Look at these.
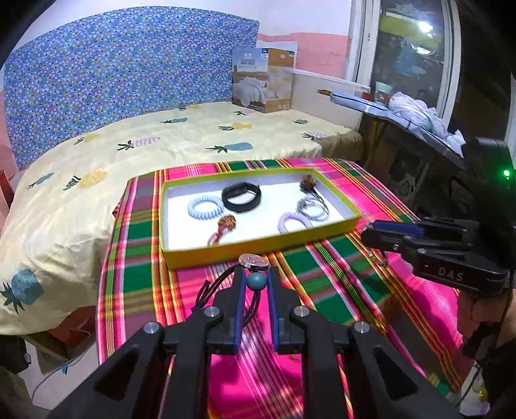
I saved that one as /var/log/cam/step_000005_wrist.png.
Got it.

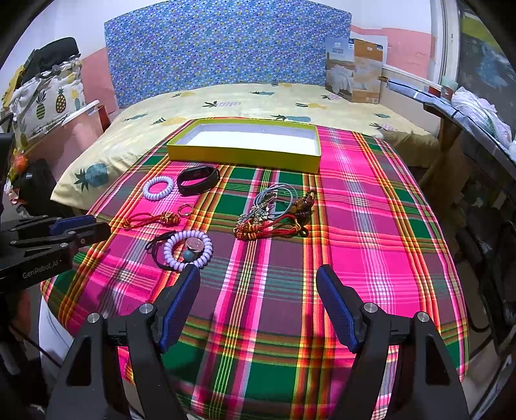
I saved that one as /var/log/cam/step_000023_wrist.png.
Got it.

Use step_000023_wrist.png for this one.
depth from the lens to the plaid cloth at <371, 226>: 23.3 centimeters
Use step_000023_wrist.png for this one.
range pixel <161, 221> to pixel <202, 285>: 10.6 centimeters
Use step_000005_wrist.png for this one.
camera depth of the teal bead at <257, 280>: 11.5 centimeters
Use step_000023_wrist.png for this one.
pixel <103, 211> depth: 25.0 centimeters
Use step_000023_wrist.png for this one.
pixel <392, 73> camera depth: 90.9 centimeters
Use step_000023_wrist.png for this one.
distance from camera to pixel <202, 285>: 17.9 centimeters
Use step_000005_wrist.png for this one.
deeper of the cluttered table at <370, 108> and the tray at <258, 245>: the cluttered table
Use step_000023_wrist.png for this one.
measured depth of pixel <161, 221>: 23.2 centimeters
